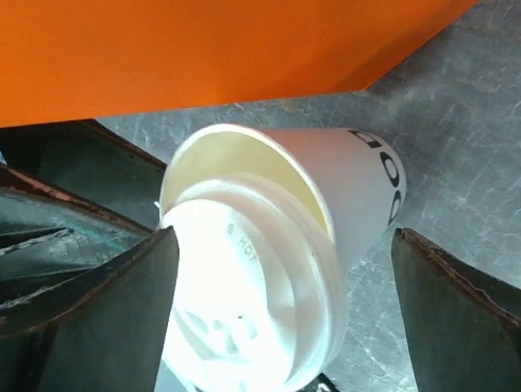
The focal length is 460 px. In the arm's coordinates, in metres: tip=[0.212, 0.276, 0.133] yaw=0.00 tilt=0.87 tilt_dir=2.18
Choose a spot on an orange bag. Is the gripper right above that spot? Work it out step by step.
Orange bag: at (14, 25)
Spot straight below the gripper: (291, 234)
Gap right in the image ≈ -0.013 m
Gap up in the image ≈ 0.059 m
Image right, in the arm's axes = (cos(yaw), sin(yaw)) = (cos(0.00), sin(0.00)) = (1.000, 0.000)
Image up, in the arm's axes = (-sin(yaw), cos(yaw)) = (0.000, 1.000)
Move = gap right * image right + gap up * image up = -0.013 * (1.000, 0.000) + 0.059 * (0.000, 1.000) = (-0.013, 0.059) m
New position = tip + move = (0.212, 0.276) + (-0.013, 0.059) = (0.199, 0.335) m
Distance to move = sqrt((-0.013)^2 + 0.059^2) = 0.060 m
Lined up (within 0.02 m)? 0.060 >= 0.02, so no
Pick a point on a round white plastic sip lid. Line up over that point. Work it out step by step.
Round white plastic sip lid: at (258, 317)
Spot straight below the gripper: (291, 234)
Gap right in the image ≈ -0.006 m
Gap up in the image ≈ -0.027 m
Image right, in the arm's axes = (cos(yaw), sin(yaw)) = (cos(0.00), sin(0.00)) = (1.000, 0.000)
Image up, in the arm's axes = (-sin(yaw), cos(yaw)) = (0.000, 1.000)
Move = gap right * image right + gap up * image up = -0.006 * (1.000, 0.000) + (-0.027) * (0.000, 1.000) = (-0.006, -0.027) m
New position = tip + move = (0.212, 0.276) + (-0.006, -0.027) = (0.206, 0.249) m
Distance to move = sqrt((-0.006)^2 + (-0.027)^2) = 0.028 m
Lined up to begin with (within 0.02 m)? 0.028 >= 0.02, so no
